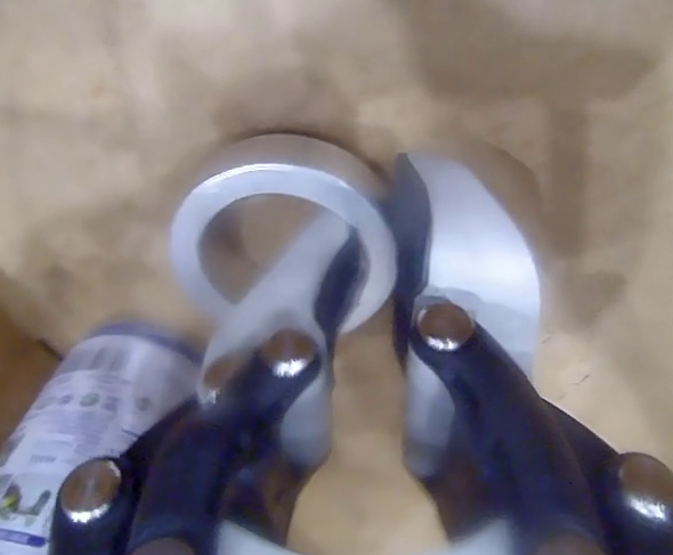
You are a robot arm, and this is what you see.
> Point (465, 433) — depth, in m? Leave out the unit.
0.087
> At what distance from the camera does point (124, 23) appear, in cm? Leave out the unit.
13.6
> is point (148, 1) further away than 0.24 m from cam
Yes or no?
No
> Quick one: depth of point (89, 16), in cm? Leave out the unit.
13.6
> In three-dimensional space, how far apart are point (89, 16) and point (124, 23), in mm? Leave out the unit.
9
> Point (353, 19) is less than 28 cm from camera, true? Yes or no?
Yes
